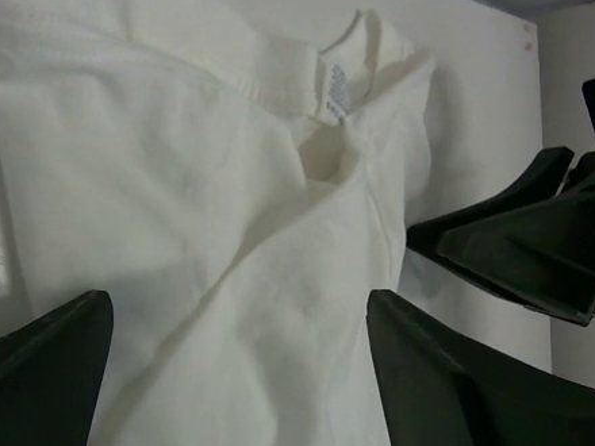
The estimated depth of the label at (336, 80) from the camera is 9.6 inches.
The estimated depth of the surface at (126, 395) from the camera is 6.1 inches.
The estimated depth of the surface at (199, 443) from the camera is 6.8 inches.
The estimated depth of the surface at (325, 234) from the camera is 8.8 inches.
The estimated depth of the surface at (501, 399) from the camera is 2.9 inches.
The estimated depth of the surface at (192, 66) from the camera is 6.9 inches.
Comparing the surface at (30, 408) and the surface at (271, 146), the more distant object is the surface at (271, 146).
